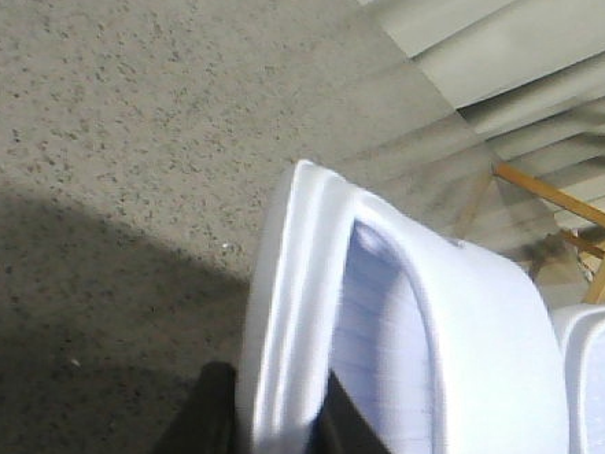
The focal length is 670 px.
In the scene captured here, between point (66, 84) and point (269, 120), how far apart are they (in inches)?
6.61

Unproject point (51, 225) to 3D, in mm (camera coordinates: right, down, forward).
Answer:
(-87, 0, 231)

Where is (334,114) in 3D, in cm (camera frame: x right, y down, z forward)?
(2.4, -8.6, 51.8)

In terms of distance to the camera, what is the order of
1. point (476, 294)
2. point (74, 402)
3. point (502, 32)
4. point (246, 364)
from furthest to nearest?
point (502, 32) → point (74, 402) → point (476, 294) → point (246, 364)

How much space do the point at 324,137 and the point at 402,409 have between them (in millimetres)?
345

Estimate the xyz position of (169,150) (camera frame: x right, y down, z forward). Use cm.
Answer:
(-6.1, -3.5, 30.8)

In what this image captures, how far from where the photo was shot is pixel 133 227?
0.882 feet

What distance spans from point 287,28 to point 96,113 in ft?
0.824

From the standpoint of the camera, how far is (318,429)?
0.305 feet

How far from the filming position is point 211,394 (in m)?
0.098

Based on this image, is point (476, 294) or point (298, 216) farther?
point (476, 294)

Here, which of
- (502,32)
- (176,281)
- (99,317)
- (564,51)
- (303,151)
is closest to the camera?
(99,317)

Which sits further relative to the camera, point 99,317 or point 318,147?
point 318,147

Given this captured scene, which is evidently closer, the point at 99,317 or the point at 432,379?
the point at 432,379

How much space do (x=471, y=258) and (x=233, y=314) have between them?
153 mm

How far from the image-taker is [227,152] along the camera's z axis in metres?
0.354

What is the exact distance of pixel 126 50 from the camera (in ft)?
0.998

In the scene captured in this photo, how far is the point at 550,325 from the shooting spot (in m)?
0.194

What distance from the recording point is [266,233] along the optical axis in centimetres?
11.0

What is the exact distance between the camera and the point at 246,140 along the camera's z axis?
376 millimetres

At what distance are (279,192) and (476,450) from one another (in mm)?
75

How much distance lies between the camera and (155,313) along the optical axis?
263mm

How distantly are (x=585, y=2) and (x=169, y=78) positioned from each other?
608 millimetres
